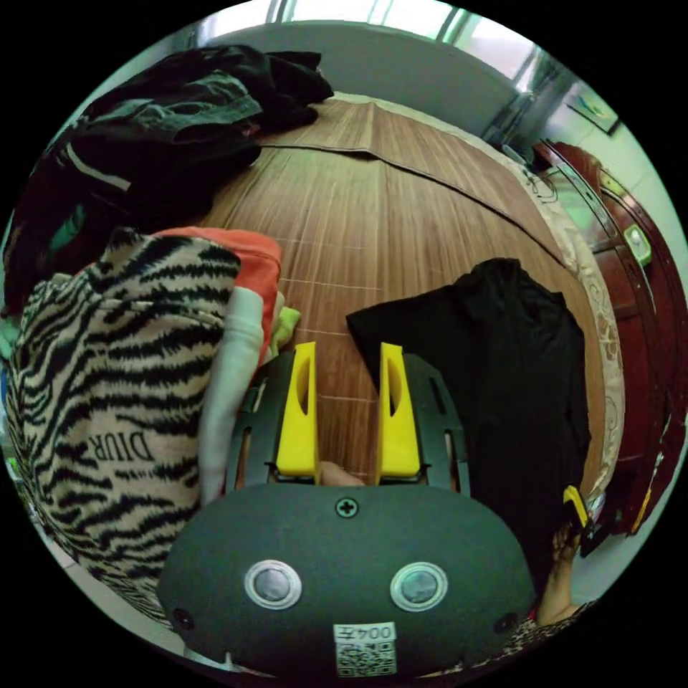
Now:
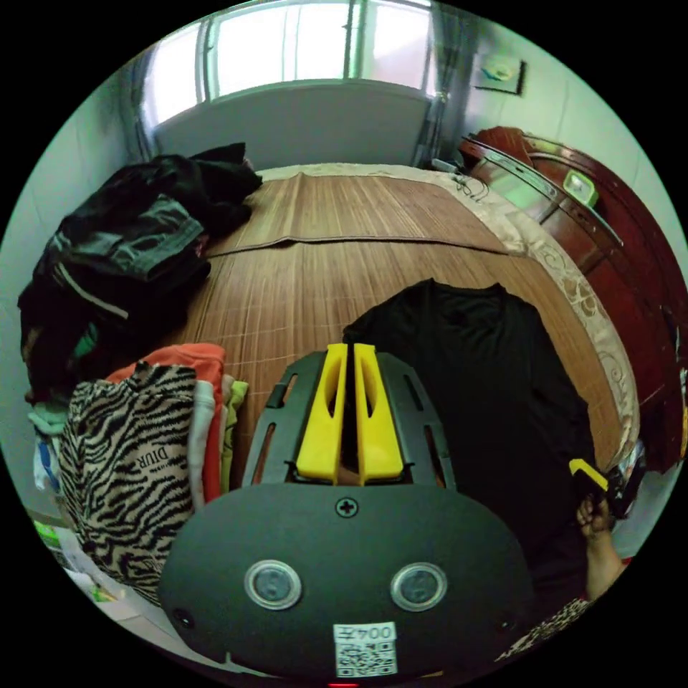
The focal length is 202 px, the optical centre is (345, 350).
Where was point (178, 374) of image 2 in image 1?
[202, 259]
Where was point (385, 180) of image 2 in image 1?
[461, 142]
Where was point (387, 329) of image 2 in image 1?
[482, 295]
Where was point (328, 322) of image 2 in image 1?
[418, 261]
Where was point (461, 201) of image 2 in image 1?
[529, 195]
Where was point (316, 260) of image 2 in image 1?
[402, 186]
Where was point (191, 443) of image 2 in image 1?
[208, 429]
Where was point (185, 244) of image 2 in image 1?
[235, 119]
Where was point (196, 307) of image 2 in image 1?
[228, 195]
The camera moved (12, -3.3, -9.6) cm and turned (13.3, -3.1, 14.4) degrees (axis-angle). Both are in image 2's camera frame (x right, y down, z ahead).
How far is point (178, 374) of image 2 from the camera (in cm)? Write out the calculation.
Same point in image 1: (202, 259)
Lens distortion: too large to triangulate
Depth ≈ 17.8 cm
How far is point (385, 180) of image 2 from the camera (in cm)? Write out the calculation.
Same point in image 1: (461, 142)
Lens distortion: too large to triangulate
Depth ≈ 77.0 cm
